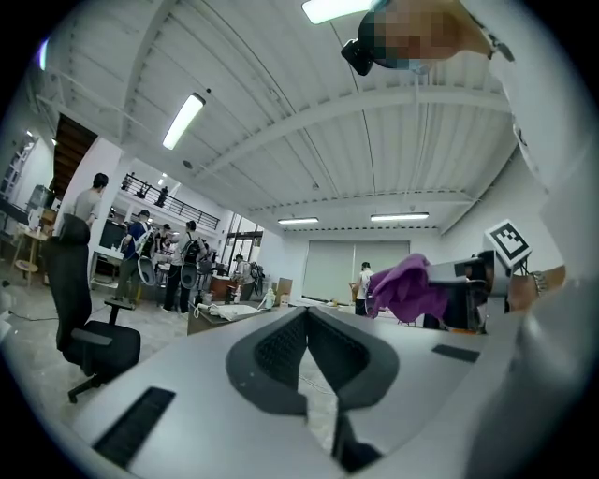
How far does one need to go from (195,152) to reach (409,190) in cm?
404.4

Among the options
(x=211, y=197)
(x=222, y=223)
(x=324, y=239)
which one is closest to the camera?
(x=211, y=197)

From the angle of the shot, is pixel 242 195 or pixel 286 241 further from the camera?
pixel 286 241

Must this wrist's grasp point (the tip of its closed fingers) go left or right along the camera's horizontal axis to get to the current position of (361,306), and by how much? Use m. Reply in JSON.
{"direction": "right", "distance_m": 1.296}

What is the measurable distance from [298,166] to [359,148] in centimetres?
103.6

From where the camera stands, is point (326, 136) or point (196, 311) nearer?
point (196, 311)

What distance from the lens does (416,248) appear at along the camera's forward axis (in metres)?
3.641

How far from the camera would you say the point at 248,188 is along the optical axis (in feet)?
10.135

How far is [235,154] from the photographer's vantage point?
185.3cm

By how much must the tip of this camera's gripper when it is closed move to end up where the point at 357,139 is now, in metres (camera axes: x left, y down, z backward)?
(-0.702, -1.352, -1.448)

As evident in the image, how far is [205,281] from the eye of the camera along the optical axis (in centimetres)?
352.3

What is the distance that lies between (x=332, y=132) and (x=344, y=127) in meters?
0.166

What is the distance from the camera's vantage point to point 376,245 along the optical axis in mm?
4374

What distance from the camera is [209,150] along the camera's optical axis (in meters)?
1.951

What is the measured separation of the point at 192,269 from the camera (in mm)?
2211

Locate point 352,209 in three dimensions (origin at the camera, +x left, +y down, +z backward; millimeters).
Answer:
(-1231, -748, -3350)

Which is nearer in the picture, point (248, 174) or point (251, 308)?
point (251, 308)

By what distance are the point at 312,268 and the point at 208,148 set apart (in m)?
4.579

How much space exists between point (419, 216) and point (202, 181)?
4864mm

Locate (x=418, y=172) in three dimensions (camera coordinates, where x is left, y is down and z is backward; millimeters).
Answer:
(-1851, -1065, -1757)

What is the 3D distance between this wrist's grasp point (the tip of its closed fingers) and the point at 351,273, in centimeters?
478.6

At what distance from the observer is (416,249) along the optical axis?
3.647m

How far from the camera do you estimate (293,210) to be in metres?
3.700

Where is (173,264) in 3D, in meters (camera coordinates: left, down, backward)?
(2.356, 0.459, -2.046)

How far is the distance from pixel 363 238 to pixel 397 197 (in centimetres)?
222.1

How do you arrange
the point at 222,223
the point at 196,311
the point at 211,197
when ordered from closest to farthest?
1. the point at 196,311
2. the point at 211,197
3. the point at 222,223

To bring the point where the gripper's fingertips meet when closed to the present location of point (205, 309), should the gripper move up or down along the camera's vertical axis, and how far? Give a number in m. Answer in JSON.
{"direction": "down", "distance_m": 0.487}
